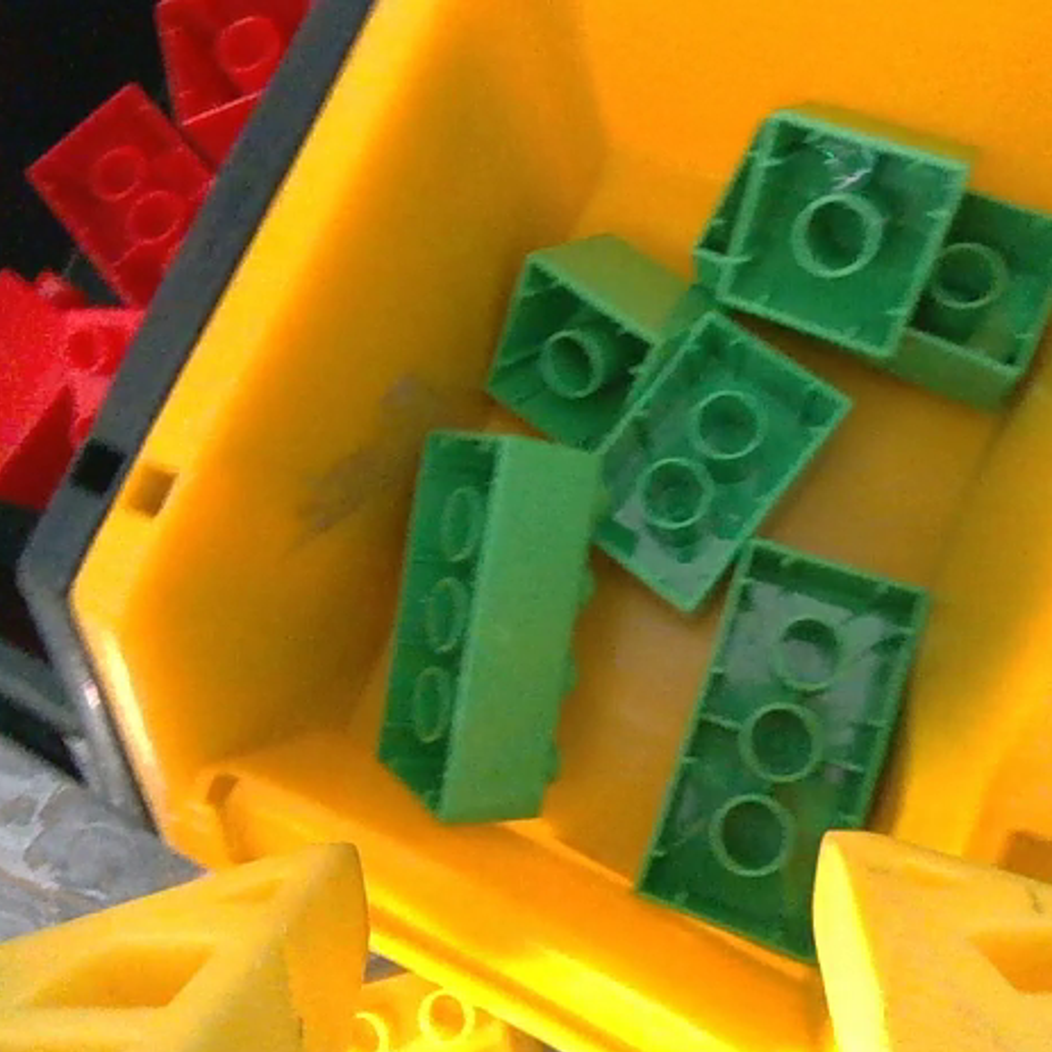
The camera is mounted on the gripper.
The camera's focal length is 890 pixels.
estimated width of the green lego @ <785, 755> (centimetres):
3
spatial distance the yellow bin @ <491, 130> to the green lego @ <785, 755> (centimetres):
12
the green lego @ <785, 755> length estimate (centimetres):
6
the green lego @ <785, 755> camera range (centimetres):
15
